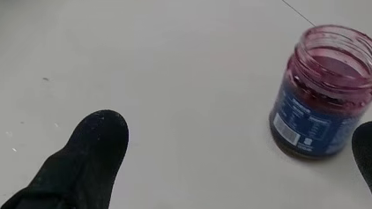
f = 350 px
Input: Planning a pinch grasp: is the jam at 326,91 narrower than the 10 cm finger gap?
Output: yes
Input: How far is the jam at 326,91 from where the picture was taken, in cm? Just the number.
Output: 19.4
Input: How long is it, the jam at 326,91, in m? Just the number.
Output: 0.087
